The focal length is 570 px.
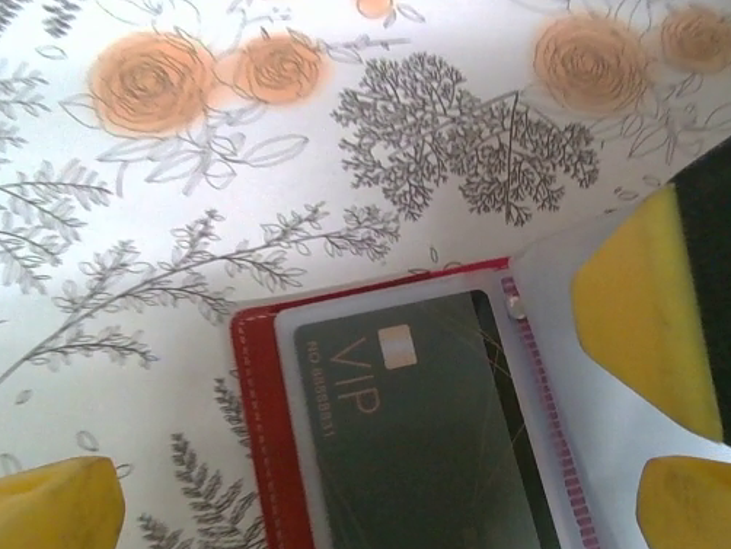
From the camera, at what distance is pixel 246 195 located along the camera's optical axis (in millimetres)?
175

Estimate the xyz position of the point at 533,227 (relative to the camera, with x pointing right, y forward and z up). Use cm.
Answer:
(5.2, 17.2, 1.4)

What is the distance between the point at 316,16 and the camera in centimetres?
19.6

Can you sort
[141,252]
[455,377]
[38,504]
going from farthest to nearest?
[141,252] > [455,377] > [38,504]

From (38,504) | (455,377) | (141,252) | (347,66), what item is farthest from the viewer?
(347,66)

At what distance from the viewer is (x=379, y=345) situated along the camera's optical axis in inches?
5.94

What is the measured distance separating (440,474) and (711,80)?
0.161 meters

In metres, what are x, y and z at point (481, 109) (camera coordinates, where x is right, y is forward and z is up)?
(0.038, 0.185, 0.054)

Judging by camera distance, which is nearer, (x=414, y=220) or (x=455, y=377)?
(x=455, y=377)

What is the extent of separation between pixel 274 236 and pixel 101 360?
59mm

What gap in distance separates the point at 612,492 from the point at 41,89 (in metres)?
0.209

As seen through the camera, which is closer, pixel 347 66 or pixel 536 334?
pixel 536 334

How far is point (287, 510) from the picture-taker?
0.144 m

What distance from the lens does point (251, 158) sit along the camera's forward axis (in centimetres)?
17.9

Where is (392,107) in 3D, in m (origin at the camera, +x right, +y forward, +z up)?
(0.009, 0.185, 0.055)

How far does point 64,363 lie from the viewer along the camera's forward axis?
16.0cm

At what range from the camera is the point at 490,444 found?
0.469ft

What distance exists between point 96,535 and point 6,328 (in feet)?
0.322

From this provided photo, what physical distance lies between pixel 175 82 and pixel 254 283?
2.96 inches

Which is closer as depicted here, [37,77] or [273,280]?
[273,280]

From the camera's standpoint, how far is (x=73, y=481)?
84 millimetres

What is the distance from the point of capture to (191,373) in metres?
0.159

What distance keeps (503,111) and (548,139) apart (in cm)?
1.7
